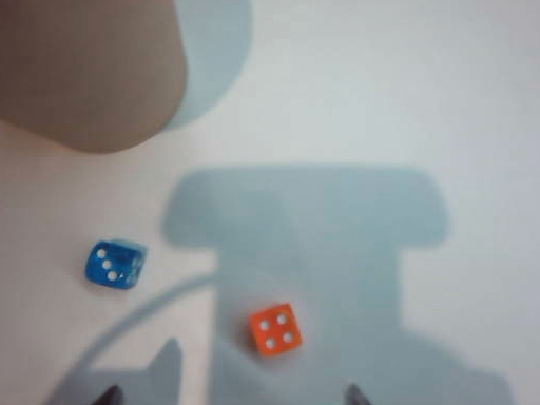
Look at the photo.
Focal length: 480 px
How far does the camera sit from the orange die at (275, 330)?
That's 13.2 cm.
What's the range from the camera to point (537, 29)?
15.9 cm or so.
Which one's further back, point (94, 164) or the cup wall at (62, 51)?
Point (94, 164), it's more distant.
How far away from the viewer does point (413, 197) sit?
About 14.9 cm from the camera.
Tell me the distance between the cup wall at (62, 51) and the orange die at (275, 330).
Straight line: 8.6 cm.
